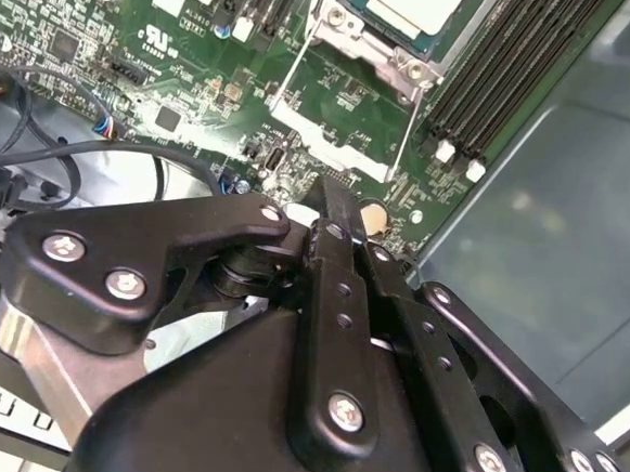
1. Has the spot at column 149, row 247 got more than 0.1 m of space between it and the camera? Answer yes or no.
No
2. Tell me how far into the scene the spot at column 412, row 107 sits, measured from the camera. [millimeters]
227 mm
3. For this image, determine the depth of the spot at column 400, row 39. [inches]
8.1 in
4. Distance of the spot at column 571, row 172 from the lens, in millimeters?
190 mm
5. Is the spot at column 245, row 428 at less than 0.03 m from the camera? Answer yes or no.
No
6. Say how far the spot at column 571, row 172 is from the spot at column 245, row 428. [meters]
0.186 m
